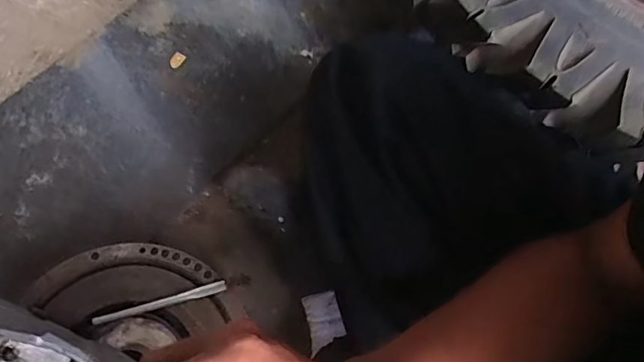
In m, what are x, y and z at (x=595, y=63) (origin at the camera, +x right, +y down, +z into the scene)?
(0.262, -0.112, 0.476)

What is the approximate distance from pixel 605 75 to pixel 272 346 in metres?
0.413

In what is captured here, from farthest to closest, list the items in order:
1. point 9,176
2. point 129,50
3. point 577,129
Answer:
point 129,50
point 9,176
point 577,129

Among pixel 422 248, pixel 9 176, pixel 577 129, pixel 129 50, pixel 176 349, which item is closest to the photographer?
pixel 176 349

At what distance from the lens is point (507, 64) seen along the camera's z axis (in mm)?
509

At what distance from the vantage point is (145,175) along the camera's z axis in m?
0.637

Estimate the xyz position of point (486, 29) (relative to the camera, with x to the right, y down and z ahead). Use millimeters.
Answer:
(164, -151, 494)

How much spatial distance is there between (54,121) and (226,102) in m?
0.231

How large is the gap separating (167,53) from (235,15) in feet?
0.371

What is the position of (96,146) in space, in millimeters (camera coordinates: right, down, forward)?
(-297, -45, 645)

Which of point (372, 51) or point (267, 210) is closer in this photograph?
point (372, 51)

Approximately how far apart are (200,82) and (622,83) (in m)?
0.499

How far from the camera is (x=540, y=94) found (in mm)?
477

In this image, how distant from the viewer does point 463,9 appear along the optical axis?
498 millimetres

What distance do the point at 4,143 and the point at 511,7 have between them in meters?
0.632

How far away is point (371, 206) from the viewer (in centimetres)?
41.2

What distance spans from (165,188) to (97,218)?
3.56 inches

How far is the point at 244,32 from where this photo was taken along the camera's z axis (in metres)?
0.711

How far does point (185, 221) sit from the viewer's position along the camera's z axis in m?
0.619

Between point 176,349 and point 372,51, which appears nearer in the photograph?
point 176,349

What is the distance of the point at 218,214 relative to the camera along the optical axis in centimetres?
61.7

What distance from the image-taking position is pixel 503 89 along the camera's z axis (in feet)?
1.550
